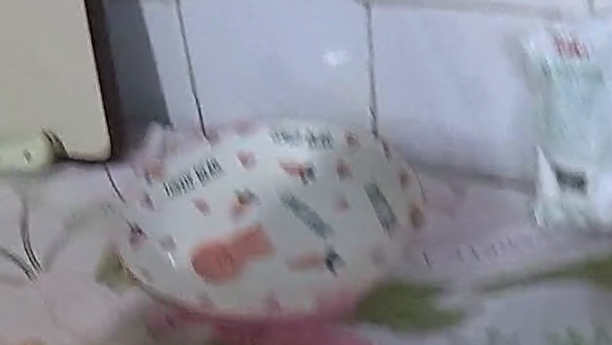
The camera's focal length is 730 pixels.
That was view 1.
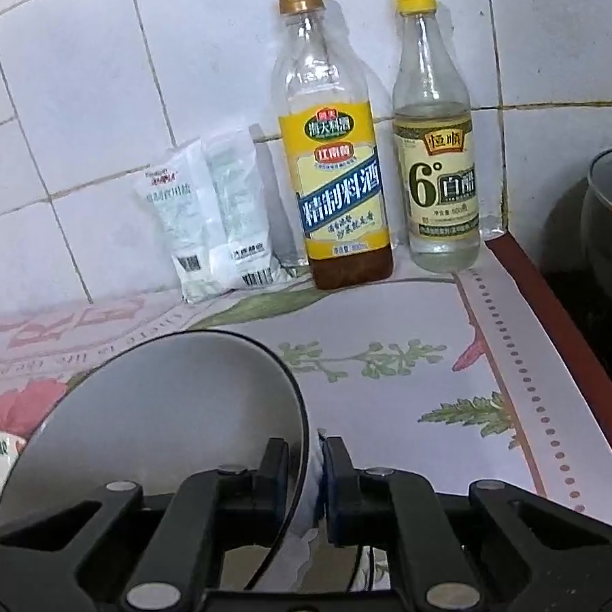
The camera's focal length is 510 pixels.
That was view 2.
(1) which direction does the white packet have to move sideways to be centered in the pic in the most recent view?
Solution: right
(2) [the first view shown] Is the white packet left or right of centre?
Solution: right
